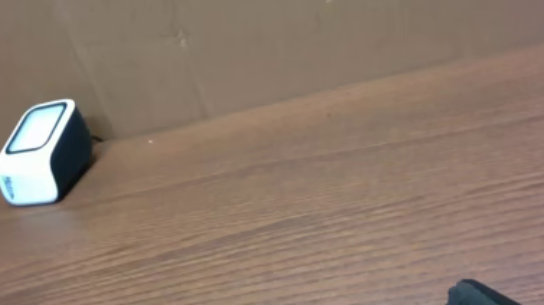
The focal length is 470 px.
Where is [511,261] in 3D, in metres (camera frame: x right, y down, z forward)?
(0.155, 0.070, 0.324)

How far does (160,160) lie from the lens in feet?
1.918

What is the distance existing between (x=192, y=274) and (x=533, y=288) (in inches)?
9.40

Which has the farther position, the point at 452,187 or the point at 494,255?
the point at 452,187

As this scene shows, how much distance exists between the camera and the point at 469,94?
524 mm

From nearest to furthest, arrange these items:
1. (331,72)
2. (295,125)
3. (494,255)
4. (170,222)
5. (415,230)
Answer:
(494,255) < (415,230) < (170,222) < (295,125) < (331,72)

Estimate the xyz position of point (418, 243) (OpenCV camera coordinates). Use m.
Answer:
(0.105, 0.066, 0.356)

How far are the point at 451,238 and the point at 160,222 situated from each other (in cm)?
26.4

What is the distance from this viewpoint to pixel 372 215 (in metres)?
0.396

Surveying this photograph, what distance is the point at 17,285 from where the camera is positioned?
429 millimetres

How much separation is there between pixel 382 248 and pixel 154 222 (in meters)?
0.226

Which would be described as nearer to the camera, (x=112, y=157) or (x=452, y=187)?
(x=452, y=187)

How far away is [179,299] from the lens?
364 mm

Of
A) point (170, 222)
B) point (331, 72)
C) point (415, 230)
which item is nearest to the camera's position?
point (415, 230)

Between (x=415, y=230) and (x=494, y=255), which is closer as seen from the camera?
(x=494, y=255)

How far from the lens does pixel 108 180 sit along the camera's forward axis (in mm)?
570

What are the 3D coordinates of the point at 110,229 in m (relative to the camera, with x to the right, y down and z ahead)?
(-0.168, 0.080, 0.473)

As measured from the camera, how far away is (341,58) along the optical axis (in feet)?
2.005

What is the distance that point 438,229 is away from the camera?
36.4cm

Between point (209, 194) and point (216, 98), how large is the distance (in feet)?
0.663

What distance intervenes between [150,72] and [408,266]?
0.437m

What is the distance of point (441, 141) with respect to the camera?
1.517 feet

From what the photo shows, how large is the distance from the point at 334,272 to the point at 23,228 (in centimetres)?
37.7
